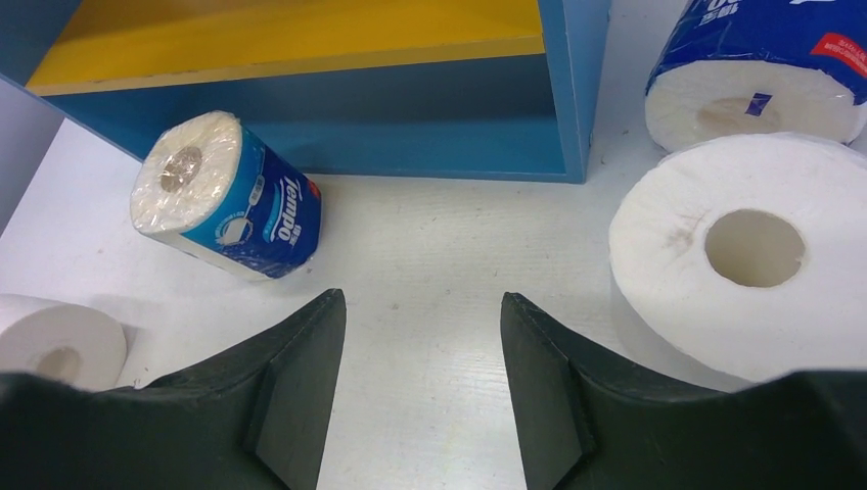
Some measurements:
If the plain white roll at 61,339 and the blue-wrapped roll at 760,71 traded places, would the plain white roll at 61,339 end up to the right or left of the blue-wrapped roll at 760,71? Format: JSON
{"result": "right"}

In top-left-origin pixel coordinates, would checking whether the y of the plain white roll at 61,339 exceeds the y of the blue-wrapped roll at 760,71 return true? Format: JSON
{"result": "yes"}

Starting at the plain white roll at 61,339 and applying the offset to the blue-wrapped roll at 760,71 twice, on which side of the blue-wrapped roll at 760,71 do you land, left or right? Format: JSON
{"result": "right"}

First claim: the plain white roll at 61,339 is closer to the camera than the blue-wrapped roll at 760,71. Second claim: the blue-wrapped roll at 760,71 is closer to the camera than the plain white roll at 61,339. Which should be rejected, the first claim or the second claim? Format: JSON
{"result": "the first claim"}

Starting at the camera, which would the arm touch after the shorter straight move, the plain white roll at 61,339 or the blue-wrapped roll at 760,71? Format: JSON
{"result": "the blue-wrapped roll"}

